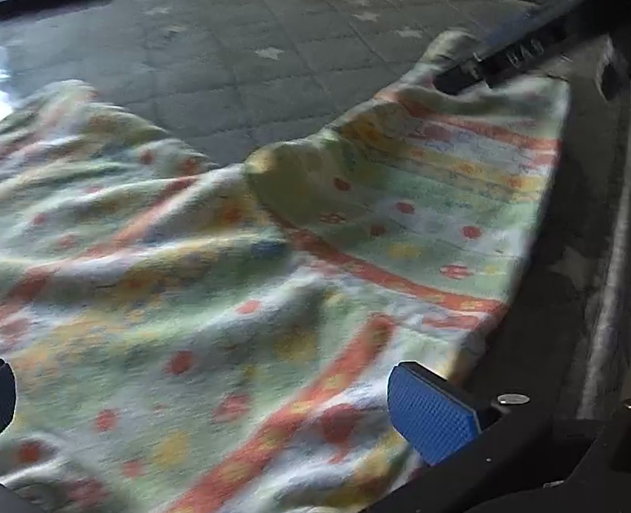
> What's the depth to the quilted grey table cover @ (199, 28)? Use m.
0.454
> Point (394, 151) is how far from the camera? Use m.
0.301
> Tell me the distance from the viewpoint to point (463, 89). Use m.
0.295
> From the quilted grey table cover @ (199, 28), how far is point (394, 151)? Use m.
0.246
